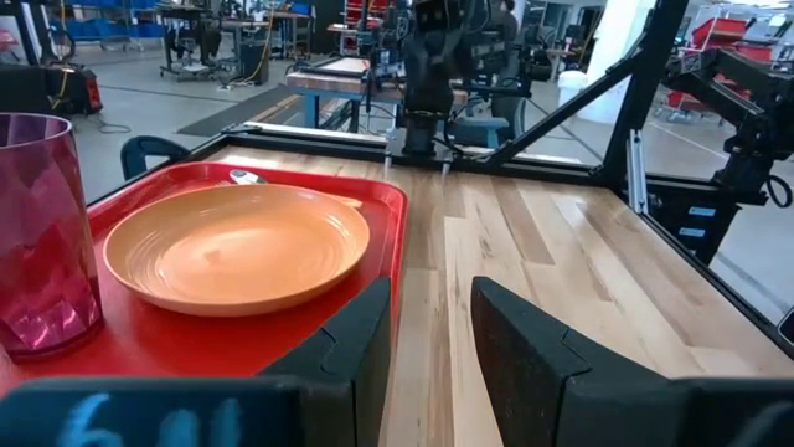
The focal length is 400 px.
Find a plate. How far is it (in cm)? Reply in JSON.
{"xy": [236, 250], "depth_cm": 43.4}
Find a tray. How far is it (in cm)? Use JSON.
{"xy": [153, 342], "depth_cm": 31.1}
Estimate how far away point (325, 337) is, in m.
0.070
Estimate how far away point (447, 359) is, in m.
0.326
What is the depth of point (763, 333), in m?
0.395
